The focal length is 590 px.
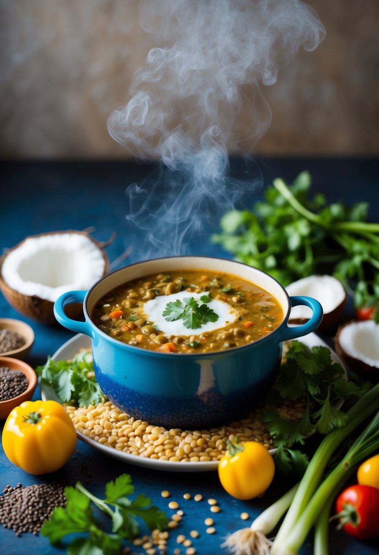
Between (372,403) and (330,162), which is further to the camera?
(330,162)

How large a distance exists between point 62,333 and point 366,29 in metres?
3.45

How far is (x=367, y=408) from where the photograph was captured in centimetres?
213

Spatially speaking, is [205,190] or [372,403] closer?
[372,403]

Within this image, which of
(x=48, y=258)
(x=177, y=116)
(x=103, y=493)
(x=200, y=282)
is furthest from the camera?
(x=177, y=116)

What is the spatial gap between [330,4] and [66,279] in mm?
3040

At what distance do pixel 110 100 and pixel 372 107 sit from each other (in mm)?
2224

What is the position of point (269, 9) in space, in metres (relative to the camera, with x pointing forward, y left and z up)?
(4.36, -0.59, 1.98)

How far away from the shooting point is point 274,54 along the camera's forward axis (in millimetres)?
4746

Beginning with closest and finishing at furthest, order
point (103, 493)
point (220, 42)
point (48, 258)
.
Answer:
1. point (103, 493)
2. point (48, 258)
3. point (220, 42)

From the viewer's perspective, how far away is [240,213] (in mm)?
3812

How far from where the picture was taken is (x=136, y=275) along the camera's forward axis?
2.52 metres

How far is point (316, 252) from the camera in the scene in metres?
3.57

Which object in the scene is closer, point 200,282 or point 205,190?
point 200,282

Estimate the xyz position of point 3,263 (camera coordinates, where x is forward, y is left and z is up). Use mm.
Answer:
(3094, 975, 73)

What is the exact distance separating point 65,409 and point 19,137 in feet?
11.4

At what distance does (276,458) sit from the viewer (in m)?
1.97

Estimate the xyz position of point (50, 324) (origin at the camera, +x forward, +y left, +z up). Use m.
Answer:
(3.04, 0.72, -0.24)

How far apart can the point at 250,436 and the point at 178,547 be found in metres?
0.47

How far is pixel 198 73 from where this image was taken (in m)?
4.58

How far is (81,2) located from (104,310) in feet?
10.6

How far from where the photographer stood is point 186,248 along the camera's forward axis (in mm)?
3723

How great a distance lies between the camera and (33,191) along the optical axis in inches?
179
